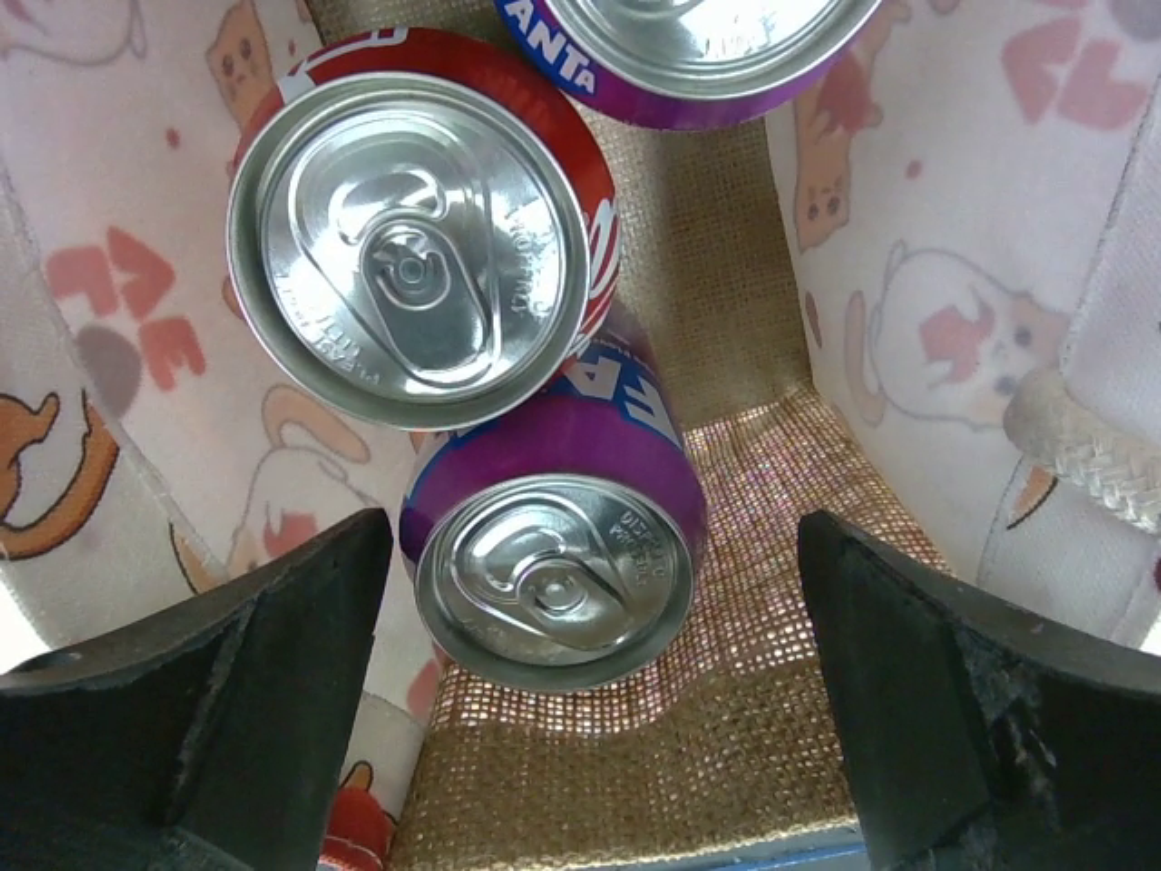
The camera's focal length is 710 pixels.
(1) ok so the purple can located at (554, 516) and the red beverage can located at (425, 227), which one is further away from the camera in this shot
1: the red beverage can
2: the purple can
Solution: 2
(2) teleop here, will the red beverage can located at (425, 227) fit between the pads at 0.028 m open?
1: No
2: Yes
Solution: 1
